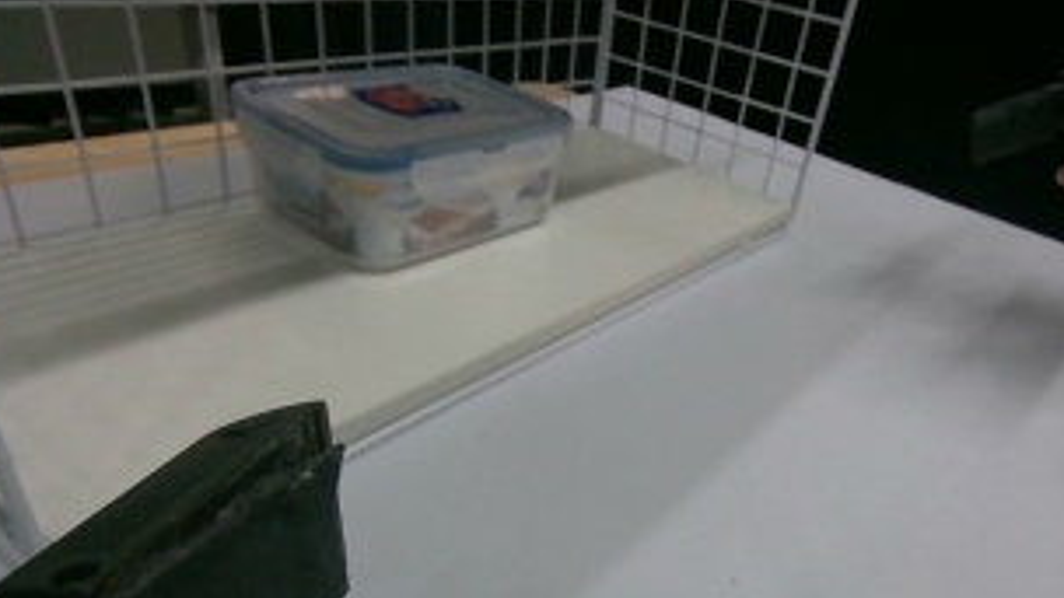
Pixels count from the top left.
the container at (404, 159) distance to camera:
275 mm
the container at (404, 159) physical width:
125 mm
